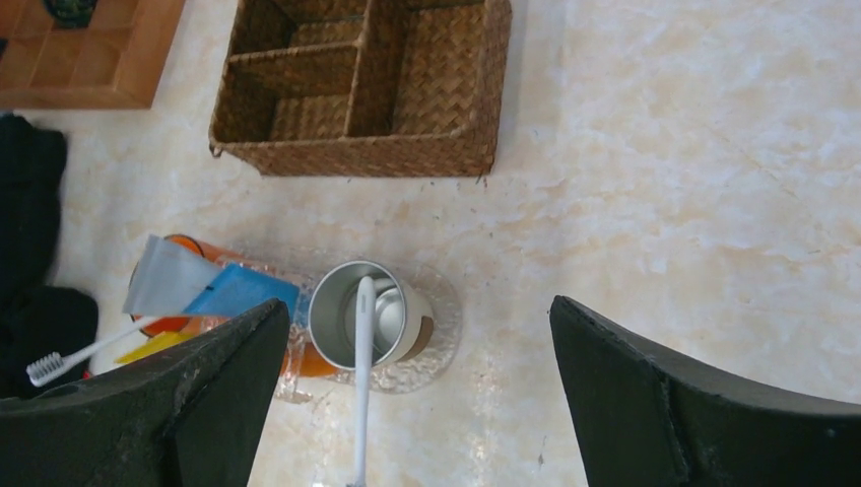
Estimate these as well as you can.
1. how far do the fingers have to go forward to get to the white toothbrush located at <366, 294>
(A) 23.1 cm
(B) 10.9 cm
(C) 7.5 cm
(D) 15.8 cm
(B)
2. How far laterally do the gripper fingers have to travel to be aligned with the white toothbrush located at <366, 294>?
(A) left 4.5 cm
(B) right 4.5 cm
(A)
